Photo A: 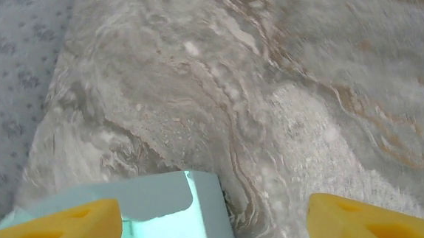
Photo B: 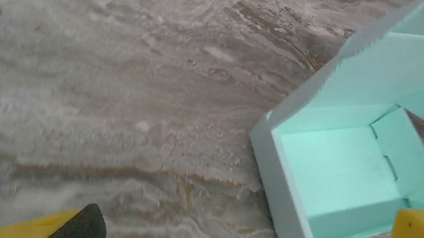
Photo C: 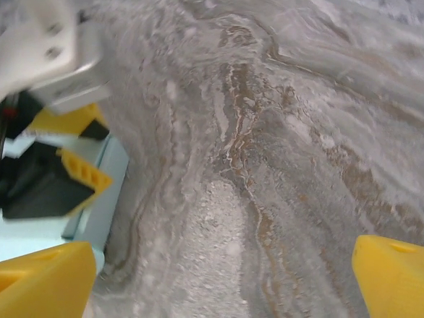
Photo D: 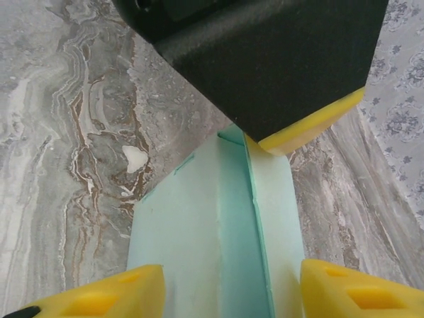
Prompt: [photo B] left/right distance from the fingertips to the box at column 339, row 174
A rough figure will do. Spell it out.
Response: Nine centimetres to the right

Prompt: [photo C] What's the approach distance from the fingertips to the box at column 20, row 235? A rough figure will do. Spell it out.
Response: Nine centimetres

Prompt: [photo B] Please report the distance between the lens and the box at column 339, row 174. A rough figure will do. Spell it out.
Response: Twenty-seven centimetres

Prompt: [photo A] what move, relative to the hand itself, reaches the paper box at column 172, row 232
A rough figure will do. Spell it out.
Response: Four centimetres to the left, eighteen centimetres down and fourteen centimetres forward

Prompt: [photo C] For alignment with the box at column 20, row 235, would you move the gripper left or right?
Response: Left

